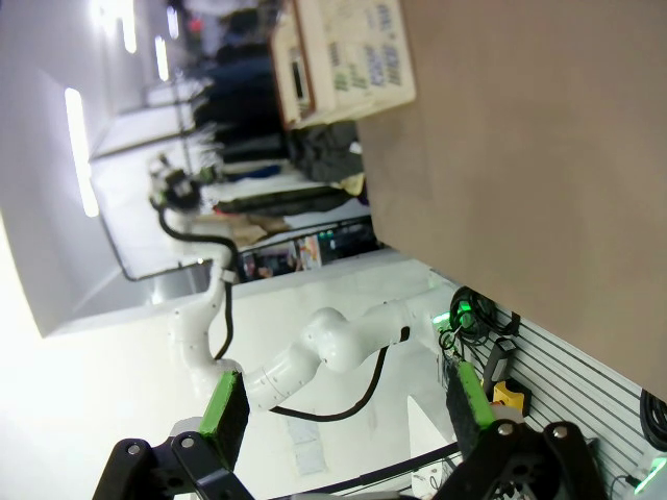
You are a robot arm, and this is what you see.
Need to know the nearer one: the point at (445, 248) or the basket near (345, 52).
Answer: basket near (345, 52)
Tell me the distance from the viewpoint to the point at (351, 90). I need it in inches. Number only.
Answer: 24.6
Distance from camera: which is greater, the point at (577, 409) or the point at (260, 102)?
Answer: point at (260, 102)
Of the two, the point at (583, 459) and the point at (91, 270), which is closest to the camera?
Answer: point at (583, 459)
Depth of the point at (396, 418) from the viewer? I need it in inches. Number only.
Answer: 76.9
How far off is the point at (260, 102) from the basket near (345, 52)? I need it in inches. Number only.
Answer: 48.1
